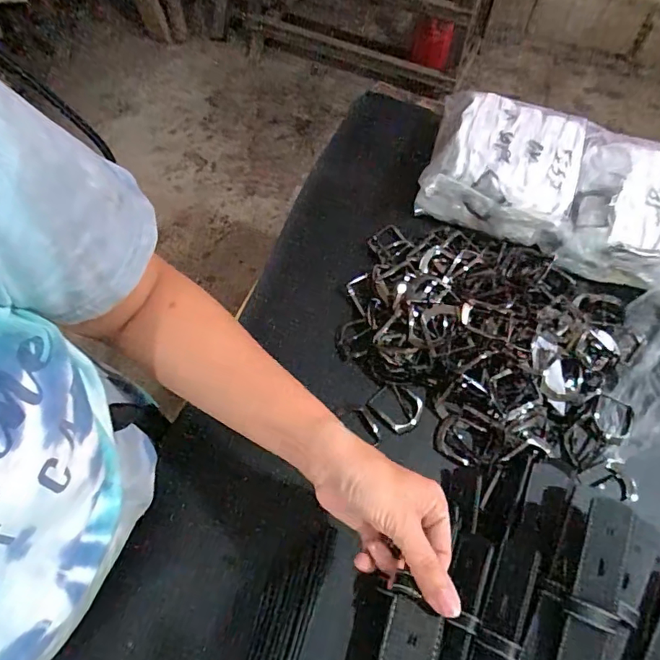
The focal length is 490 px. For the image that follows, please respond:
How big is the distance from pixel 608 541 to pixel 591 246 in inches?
12.24

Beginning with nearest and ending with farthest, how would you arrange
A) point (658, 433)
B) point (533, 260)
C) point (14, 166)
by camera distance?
point (14, 166), point (658, 433), point (533, 260)

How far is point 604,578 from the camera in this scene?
1.214 feet

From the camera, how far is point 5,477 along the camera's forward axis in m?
0.23

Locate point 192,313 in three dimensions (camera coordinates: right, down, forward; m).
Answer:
(-0.105, -0.012, 0.371)

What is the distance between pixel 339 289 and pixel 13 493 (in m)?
0.40

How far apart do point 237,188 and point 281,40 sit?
719 mm

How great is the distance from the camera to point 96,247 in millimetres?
281

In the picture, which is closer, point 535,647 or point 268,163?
point 535,647

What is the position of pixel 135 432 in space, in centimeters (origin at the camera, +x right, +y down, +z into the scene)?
(-17.1, 9.0, 42.7)

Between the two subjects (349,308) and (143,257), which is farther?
(349,308)

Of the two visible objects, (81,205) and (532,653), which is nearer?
(81,205)

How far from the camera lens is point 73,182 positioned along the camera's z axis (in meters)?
0.26

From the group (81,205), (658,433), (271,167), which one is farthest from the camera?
(271,167)

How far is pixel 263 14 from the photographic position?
6.040 ft

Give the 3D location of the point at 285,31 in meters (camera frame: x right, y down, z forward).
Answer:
(-0.167, -1.126, 1.832)

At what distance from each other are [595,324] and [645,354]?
0.219 ft

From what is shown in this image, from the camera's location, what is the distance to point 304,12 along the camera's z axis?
5.717 feet

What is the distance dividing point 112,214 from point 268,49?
1.91 metres

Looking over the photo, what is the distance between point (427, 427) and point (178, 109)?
1.63 metres

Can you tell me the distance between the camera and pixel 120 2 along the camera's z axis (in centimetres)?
179.7

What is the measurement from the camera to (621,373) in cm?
54.0

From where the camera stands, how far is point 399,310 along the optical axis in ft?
1.74
